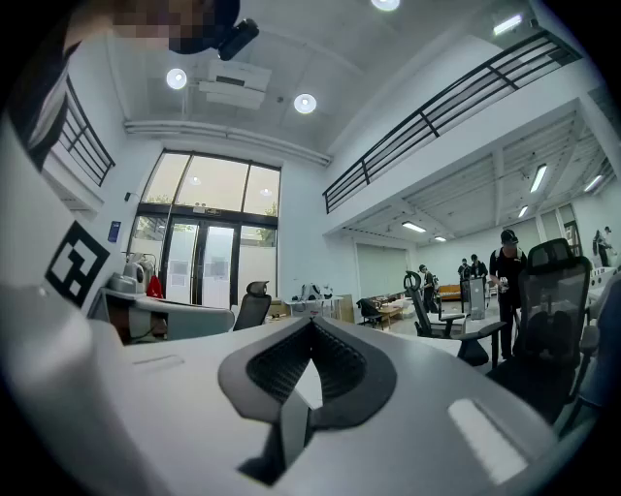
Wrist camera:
| greater camera distance (the spot at 399,133, the spot at 382,247) | the spot at 382,247 |
| greater camera distance (the spot at 287,306, the spot at 336,122) | the spot at 336,122 |
| measured depth of the spot at 300,132 | 3.59 meters |
| the spot at 241,159 range from camera | 3.52 meters |
